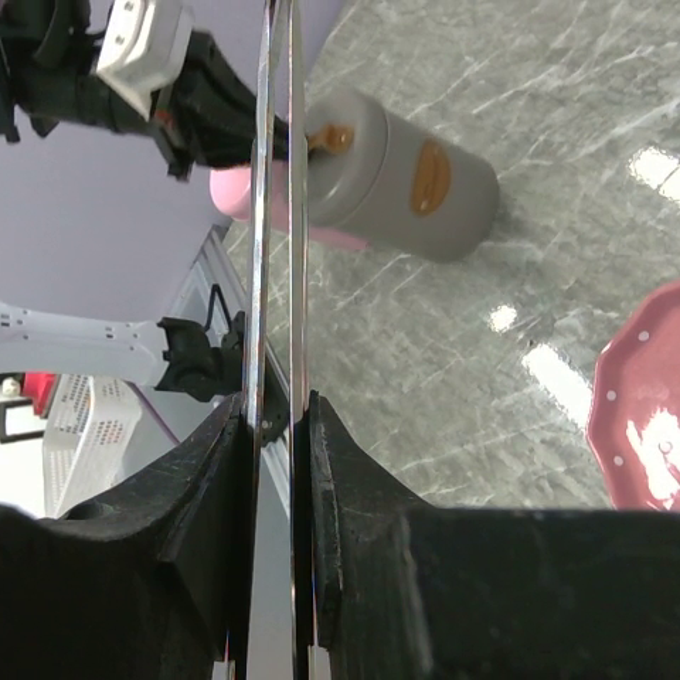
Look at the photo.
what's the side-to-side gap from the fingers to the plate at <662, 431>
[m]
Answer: 0.236 to the right
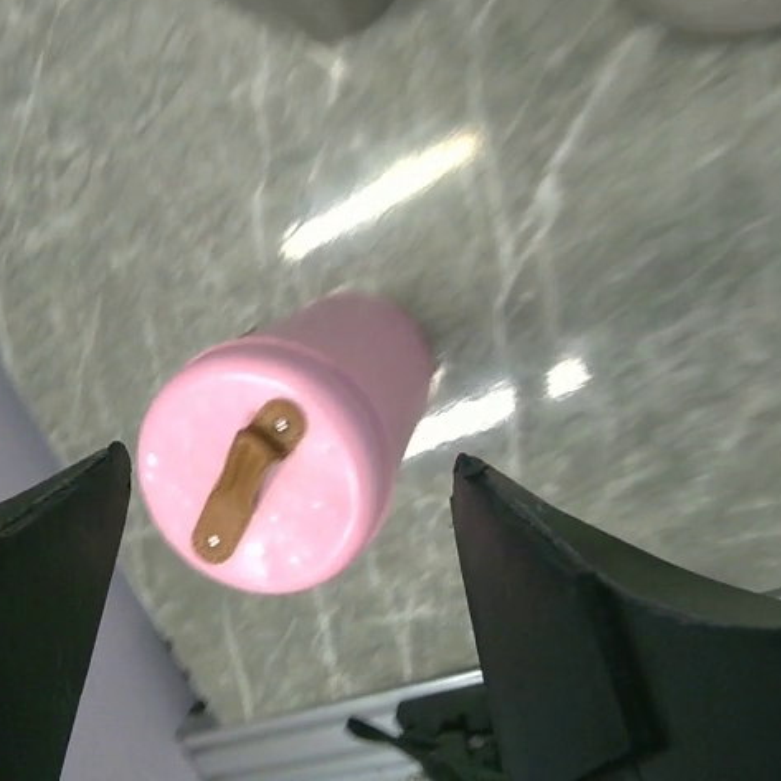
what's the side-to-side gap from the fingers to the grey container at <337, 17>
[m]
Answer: 0.014 to the right
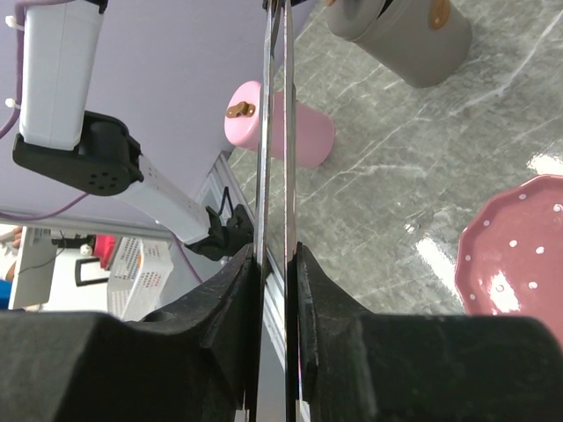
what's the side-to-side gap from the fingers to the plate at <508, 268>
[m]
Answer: 0.239 to the right
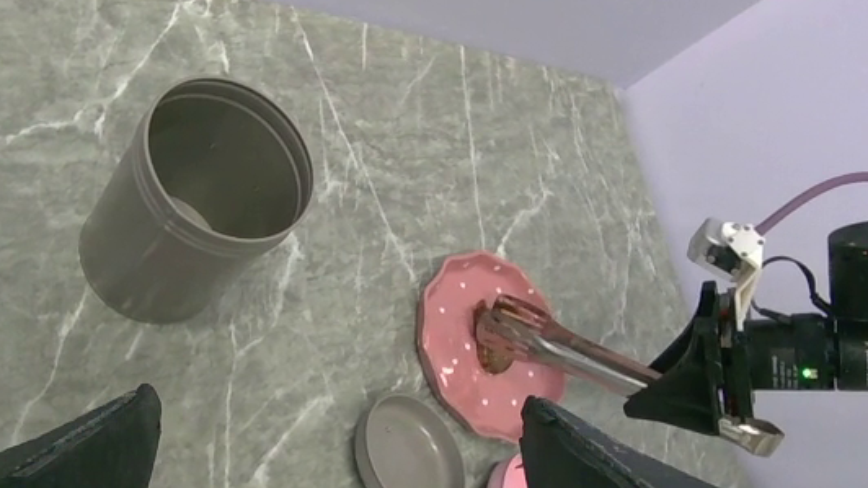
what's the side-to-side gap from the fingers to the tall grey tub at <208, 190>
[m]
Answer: 0.114 to the left
